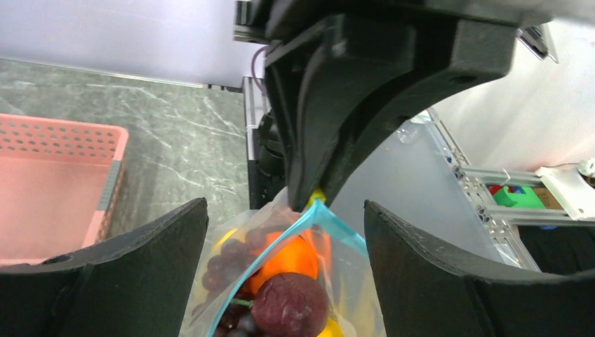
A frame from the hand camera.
<question>Is the bag near (327, 238) on the gripper's right or left side? Answer in a sentence.</question>
<answer>To line up with the bag near (327, 238), the gripper must shift right.</answer>
